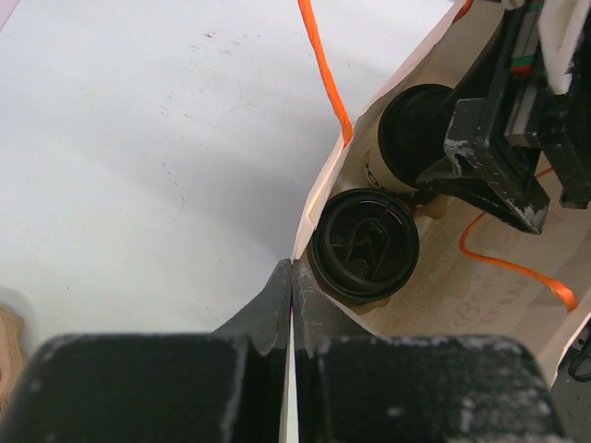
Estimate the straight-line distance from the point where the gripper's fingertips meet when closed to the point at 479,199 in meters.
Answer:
0.127

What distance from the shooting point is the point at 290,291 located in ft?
0.362

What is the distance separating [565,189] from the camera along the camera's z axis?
163 mm

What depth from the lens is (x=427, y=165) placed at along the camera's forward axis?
27.7cm

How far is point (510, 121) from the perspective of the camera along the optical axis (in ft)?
0.440

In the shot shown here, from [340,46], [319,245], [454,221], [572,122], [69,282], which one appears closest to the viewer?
[572,122]

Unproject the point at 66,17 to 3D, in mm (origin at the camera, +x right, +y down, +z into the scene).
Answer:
(-289, -258, 444)

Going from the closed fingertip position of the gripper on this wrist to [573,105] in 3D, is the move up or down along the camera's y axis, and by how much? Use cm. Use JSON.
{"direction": "up", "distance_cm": 5.9}

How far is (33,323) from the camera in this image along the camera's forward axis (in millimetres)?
396

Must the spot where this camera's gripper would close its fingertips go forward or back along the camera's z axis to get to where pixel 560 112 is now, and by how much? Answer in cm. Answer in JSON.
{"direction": "back", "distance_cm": 2.8}

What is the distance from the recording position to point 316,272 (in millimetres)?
272

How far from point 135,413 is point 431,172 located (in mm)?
216

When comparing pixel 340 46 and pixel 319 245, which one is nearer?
pixel 319 245

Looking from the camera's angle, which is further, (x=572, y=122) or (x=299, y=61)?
(x=299, y=61)

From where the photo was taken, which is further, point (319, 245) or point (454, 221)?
point (454, 221)

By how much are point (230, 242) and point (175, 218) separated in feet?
0.226

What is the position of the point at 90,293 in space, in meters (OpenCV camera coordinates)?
(-0.232, 0.078, 0.400)

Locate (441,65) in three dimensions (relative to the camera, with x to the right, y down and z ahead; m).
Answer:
(0.109, -0.121, 0.272)

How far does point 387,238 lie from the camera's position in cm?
27.3

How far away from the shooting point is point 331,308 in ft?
0.311

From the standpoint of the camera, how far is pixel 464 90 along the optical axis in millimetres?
216

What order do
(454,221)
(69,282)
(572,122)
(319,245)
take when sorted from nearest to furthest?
(572,122) < (319,245) < (454,221) < (69,282)

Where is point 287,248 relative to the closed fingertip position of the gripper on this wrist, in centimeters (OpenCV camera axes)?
(-1.1, 1.0, 25.7)

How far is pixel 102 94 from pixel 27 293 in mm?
245

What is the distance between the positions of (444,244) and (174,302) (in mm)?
287

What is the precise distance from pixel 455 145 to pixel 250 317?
0.347 ft

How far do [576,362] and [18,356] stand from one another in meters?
0.575
